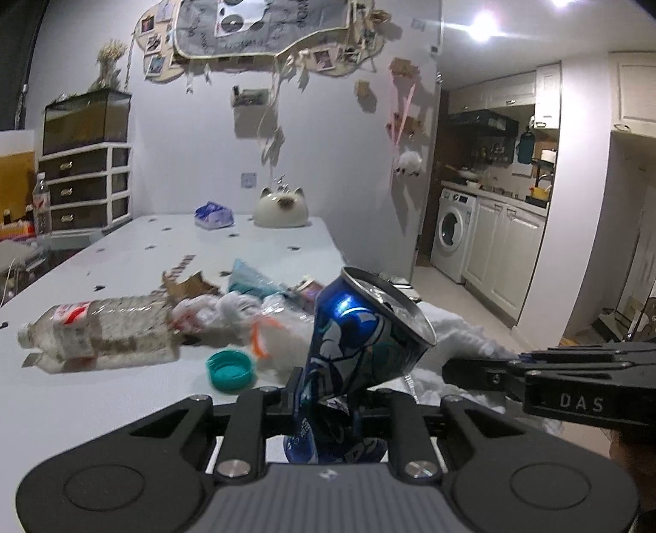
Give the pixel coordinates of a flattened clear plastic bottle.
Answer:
[102,332]

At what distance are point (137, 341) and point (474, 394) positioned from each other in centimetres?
35.1

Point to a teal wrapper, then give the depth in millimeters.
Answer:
(251,281), 441 millimeters

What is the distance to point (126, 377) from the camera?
286 millimetres

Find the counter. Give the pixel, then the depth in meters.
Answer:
(93, 400), 0.240 meters

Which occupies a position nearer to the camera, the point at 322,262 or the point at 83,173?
the point at 322,262

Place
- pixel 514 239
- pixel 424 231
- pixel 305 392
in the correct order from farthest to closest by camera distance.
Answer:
pixel 424 231, pixel 514 239, pixel 305 392

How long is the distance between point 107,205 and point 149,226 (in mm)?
173

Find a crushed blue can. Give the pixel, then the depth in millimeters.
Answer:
(357, 332), 108 millimeters

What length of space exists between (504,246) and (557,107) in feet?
3.785

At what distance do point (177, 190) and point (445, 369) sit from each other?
3.819 feet

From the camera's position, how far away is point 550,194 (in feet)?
5.430

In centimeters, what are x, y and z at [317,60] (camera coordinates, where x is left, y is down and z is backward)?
(3.7, -75.9, -98.6)

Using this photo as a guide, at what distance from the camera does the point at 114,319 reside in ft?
1.007

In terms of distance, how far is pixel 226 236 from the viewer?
85.0 cm

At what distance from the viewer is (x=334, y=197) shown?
1170mm

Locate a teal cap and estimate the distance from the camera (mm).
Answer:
(230, 369), 322 mm

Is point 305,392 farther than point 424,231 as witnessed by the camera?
No

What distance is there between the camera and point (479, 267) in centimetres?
250.7

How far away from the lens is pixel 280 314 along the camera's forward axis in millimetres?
383

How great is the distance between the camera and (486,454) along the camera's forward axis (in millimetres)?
57

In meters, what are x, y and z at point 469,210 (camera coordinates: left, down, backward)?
(-1.271, -0.528, -2.640)
